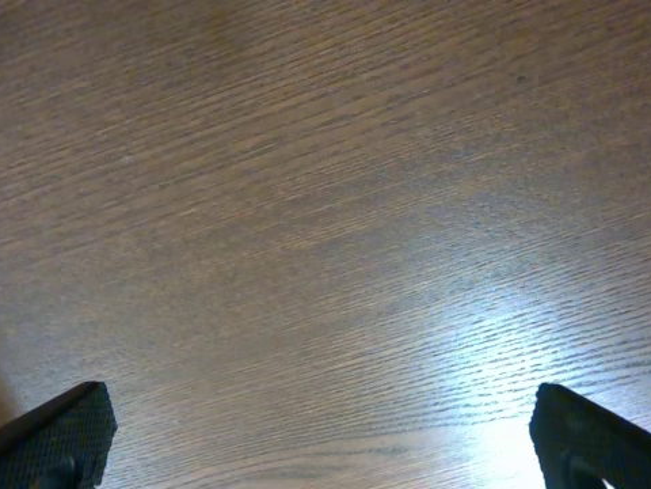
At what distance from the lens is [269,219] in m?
0.210

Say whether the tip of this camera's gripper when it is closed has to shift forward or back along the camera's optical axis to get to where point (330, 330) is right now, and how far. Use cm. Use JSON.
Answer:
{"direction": "forward", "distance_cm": 13.2}

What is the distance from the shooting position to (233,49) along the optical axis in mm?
188

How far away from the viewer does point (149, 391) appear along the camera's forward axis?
0.771 ft

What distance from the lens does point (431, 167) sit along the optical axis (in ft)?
0.671

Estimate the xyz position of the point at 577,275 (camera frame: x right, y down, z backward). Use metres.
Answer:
(0.126, 0.015, -0.221)

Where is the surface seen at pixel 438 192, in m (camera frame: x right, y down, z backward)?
(0.053, -0.025, -0.208)

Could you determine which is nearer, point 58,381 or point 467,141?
point 467,141

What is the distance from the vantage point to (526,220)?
0.213m

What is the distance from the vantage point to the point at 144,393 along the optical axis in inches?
9.26

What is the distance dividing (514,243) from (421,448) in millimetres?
126

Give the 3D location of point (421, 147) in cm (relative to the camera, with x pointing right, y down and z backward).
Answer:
(4.4, -4.4, -20.2)

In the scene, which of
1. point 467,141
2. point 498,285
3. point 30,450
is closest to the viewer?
point 30,450

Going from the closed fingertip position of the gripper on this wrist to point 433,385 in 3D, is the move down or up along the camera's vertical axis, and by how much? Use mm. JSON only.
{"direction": "down", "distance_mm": 41}

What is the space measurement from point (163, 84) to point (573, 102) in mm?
183

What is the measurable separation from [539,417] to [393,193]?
13.0 centimetres

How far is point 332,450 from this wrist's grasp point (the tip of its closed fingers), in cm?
17.4

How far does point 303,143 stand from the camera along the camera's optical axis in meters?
0.200

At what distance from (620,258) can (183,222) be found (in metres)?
0.215

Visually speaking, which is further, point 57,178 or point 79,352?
point 79,352

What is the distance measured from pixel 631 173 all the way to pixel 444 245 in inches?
3.65

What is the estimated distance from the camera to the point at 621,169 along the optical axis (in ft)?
0.677

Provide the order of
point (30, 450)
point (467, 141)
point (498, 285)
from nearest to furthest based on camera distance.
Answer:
point (30, 450) < point (467, 141) < point (498, 285)

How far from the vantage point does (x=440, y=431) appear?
0.246 meters

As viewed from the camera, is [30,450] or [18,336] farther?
[18,336]

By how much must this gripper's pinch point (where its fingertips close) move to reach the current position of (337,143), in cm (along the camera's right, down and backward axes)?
(0.7, -8.0, -10.6)
